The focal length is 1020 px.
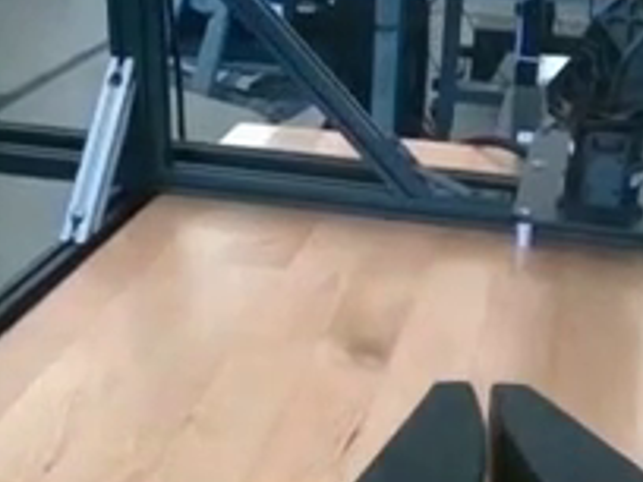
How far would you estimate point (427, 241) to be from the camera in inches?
30.27

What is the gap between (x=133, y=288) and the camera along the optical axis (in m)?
0.693

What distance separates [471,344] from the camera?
0.627 metres

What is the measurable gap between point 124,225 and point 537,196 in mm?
316

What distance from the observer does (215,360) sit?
0.608m

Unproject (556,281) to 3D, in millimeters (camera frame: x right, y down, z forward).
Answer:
(166, 29, 711)

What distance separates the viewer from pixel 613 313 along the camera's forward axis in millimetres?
668

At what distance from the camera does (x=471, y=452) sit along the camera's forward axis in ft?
0.286

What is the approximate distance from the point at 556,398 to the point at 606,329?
0.313 ft

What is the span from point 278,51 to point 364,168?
4.86 inches

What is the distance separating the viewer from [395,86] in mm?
2241

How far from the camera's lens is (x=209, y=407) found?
56.3cm

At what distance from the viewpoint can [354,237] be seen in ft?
2.537

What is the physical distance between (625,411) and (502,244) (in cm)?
22.4

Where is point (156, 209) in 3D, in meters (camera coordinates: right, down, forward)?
(-0.128, -0.024, 0.813)

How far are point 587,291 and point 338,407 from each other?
0.742 ft

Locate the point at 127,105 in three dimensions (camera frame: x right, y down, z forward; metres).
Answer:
(-0.150, -0.106, 0.819)
